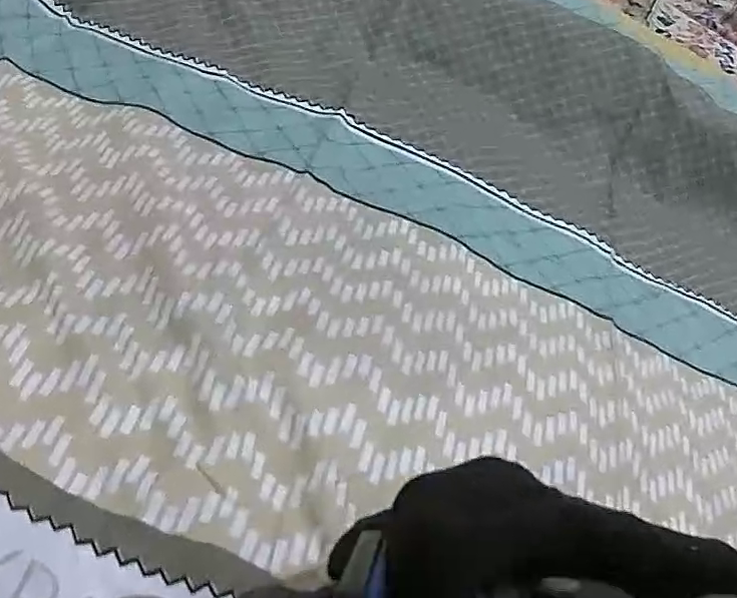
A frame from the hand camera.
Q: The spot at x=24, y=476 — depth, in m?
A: 0.267 metres
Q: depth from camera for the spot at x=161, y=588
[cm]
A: 25.4 centimetres
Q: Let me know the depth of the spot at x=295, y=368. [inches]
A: 13.9 inches
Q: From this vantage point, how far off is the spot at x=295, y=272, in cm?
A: 40.4 centimetres
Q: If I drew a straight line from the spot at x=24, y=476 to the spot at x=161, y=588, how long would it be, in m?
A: 0.071 metres
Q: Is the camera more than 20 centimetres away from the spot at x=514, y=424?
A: Yes
